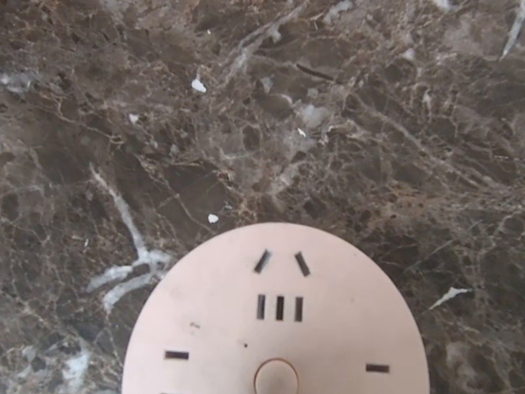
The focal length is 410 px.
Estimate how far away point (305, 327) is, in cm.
13.5
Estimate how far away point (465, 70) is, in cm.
18.2
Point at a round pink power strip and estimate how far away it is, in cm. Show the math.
Location: (276, 324)
Opposite edges: (126, 354), (422, 344)
Size in pixels = √((422 − 126)² + (354 − 344)²) = 296 px
Physical size ≈ 9.8 cm
Depth = focal length × physical size ÷ size in pixels = 410 × 9.8 ÷ 296 = 13.6 cm
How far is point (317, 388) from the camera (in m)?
0.132
